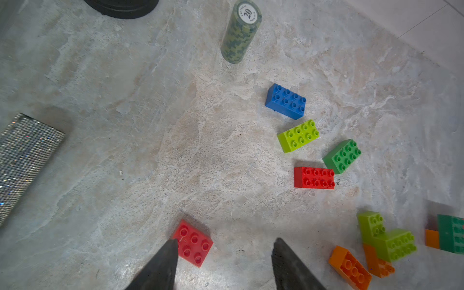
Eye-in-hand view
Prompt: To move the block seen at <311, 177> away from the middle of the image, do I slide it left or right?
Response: Right.

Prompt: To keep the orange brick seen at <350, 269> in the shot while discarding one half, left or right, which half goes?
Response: Left.

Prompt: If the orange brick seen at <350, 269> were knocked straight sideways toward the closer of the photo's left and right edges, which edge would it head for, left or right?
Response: Right.

